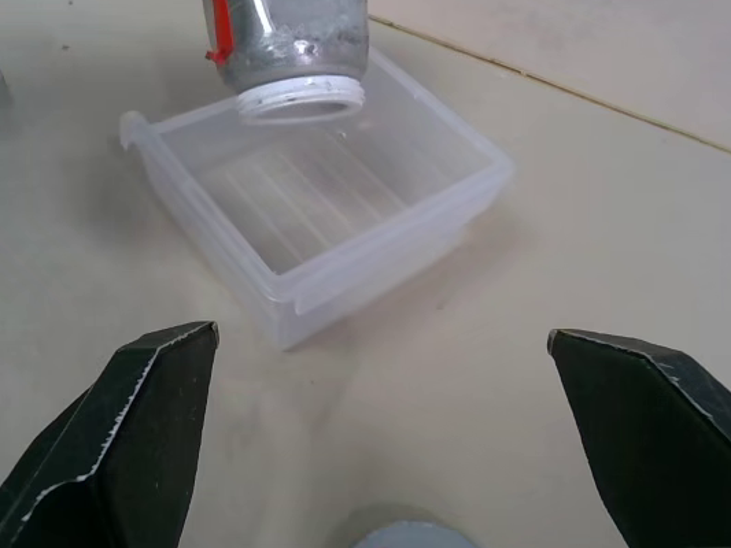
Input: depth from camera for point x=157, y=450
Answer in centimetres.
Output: 6.9 cm
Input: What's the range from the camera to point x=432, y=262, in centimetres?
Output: 19.3 cm
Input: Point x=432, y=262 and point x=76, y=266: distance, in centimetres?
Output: 11.8 cm
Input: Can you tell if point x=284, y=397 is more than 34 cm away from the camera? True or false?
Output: false
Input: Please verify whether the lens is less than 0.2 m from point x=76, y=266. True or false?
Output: true
